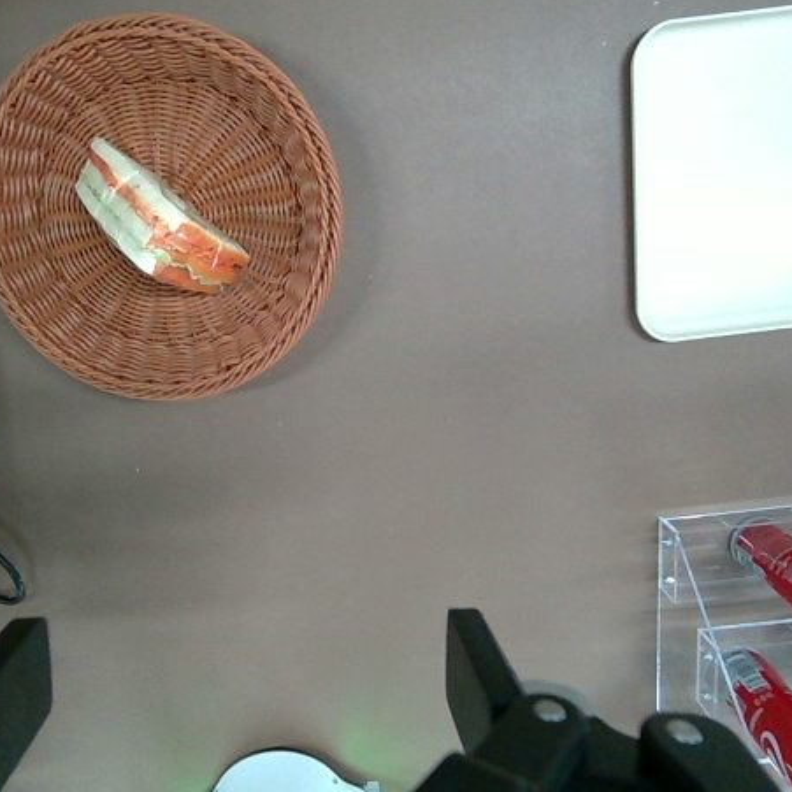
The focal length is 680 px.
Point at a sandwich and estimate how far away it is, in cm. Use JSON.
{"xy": [162, 222], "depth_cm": 46.9}
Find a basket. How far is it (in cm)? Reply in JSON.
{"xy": [241, 301], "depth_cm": 58.5}
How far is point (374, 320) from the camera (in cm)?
60.4
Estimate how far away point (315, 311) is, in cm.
54.7
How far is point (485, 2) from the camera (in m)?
0.55
